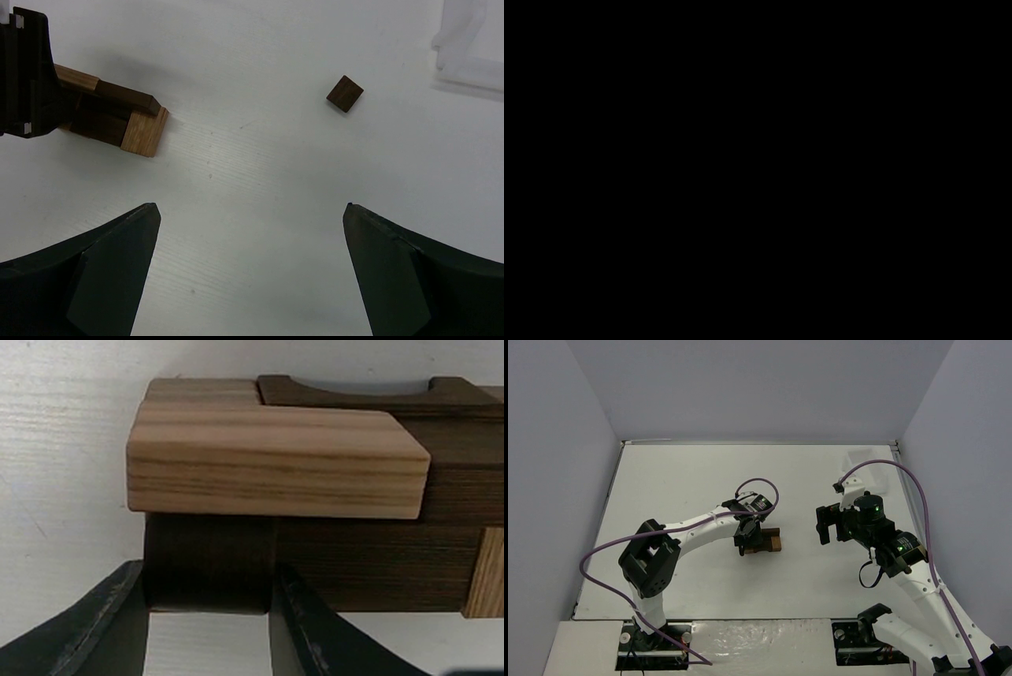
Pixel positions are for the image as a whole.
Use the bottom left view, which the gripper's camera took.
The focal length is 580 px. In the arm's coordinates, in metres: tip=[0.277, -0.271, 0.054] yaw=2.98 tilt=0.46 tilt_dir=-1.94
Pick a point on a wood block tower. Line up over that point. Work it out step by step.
Wood block tower: pixel (415, 486)
Where the gripper would land: (210, 575)
Offset right in the image ≈ 0.040 m
Offset up in the image ≈ 0.035 m
Image right, in the arm's axes = (cos(yaw), sin(yaw)) = (cos(2.98), sin(2.98)) = (-0.987, 0.161)
Image up, in the arm's axes = (-sin(yaw), cos(yaw)) = (-0.161, -0.987)
Move = offset right * image right + offset up * image up = 0.040 * (-0.987, 0.161) + 0.035 * (-0.161, -0.987) = (-0.045, -0.028) m
Goal = tip + move = (0.277, -0.271) + (-0.045, -0.028) = (0.232, -0.299) m
Distance to move = sqrt((-0.045)^2 + (-0.028)^2) = 0.053 m
Lined up to begin with (within 0.02 m)? 0.053 >= 0.02, so no
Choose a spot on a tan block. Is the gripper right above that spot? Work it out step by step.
Tan block: pixel (275, 460)
Where the gripper would land: (210, 575)
Offset right in the image ≈ 0.012 m
Offset up in the image ≈ 0.040 m
Image right, in the arm's axes = (cos(yaw), sin(yaw)) = (cos(2.98), sin(2.98)) = (-0.987, 0.161)
Image up, in the arm's axes = (-sin(yaw), cos(yaw)) = (-0.161, -0.987)
Move = offset right * image right + offset up * image up = 0.012 * (-0.987, 0.161) + 0.040 * (-0.161, -0.987) = (-0.018, -0.038) m
Goal = tip + move = (0.277, -0.271) + (-0.018, -0.038) = (0.259, -0.309) m
Distance to move = sqrt((-0.018)^2 + (-0.038)^2) = 0.042 m
Lined up (within 0.02 m)? 0.042 >= 0.02, so no
